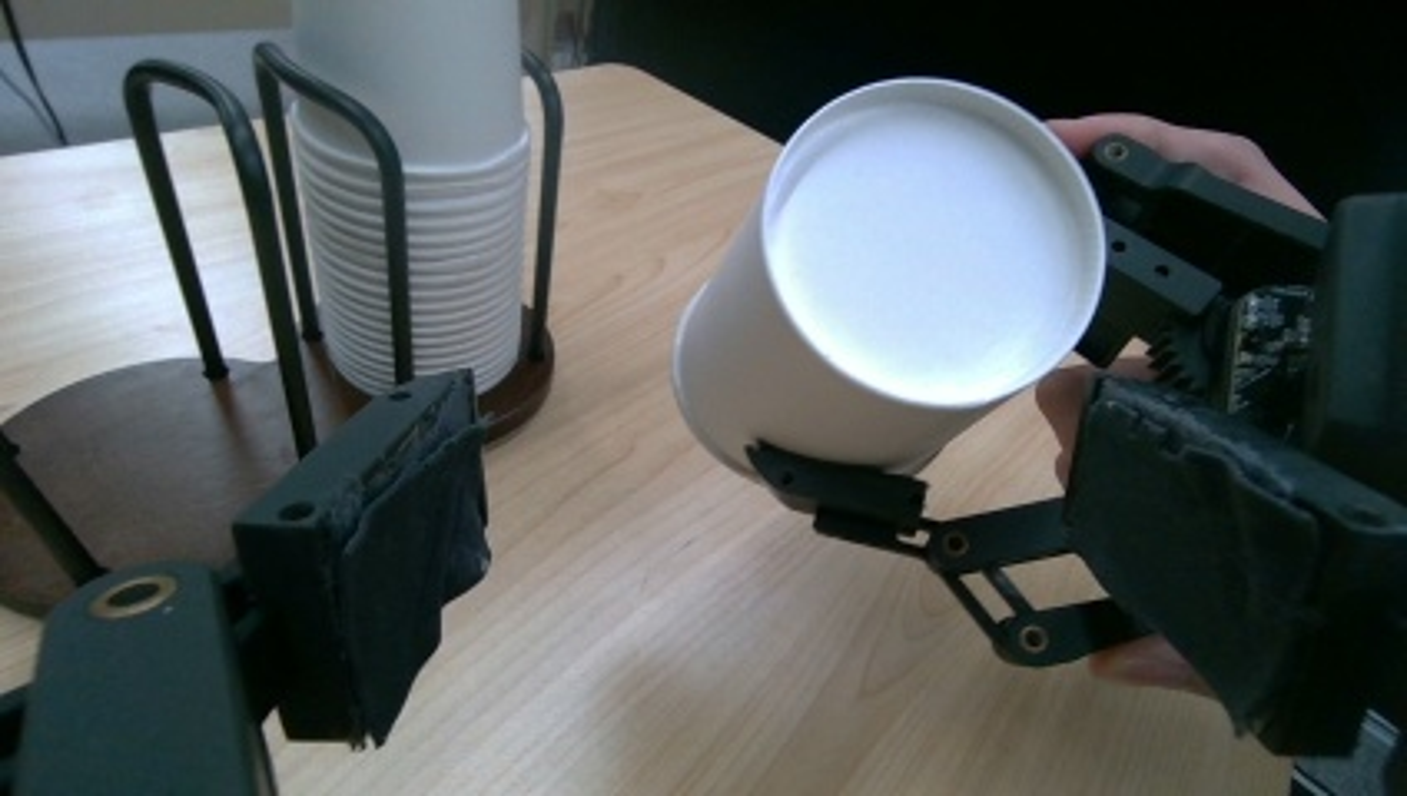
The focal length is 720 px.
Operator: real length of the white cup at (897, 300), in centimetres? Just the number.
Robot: 7.2
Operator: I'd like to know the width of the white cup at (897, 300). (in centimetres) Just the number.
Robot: 4.8
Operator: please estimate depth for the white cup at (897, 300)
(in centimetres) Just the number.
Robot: 11.2
